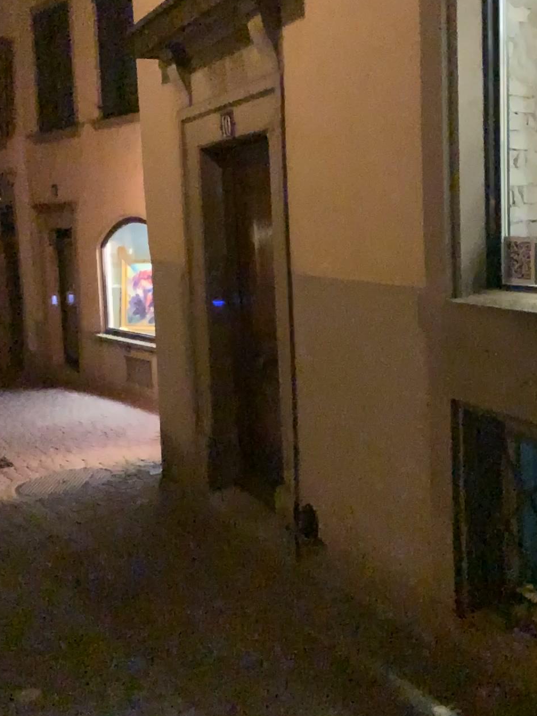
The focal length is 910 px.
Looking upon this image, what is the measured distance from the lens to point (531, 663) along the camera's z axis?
10.4 ft

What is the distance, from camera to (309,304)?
451 cm

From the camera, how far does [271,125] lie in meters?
4.66

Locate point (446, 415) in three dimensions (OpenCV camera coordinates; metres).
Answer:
(0.67, 0.22, 3.44)

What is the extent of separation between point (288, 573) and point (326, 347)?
114 cm

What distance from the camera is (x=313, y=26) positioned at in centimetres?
410

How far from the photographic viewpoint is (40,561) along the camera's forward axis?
197 inches

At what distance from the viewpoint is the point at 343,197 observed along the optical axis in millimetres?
4030

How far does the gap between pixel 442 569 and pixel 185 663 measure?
106cm

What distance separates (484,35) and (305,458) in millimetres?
2396

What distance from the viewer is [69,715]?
3.32 m

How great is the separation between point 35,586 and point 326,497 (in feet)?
4.90

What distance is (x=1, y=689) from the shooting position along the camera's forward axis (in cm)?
357

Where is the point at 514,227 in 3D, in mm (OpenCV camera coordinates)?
(1002, -529, 3641)

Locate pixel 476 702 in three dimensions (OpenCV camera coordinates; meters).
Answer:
(0.70, 1.16, 3.14)

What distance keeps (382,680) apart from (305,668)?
32cm

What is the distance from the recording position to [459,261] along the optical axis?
10.9ft
